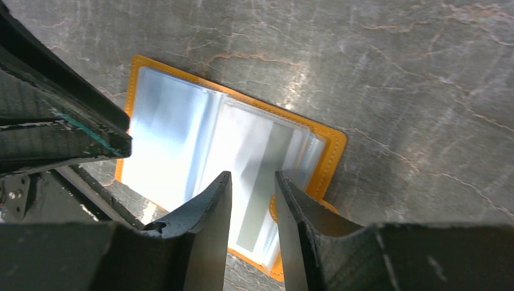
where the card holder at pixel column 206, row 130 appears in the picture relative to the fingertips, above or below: Above.
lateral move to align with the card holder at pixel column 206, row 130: Left: 3 cm.
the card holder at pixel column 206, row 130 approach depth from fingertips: 3 cm.
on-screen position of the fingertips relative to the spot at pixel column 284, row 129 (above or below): Below.
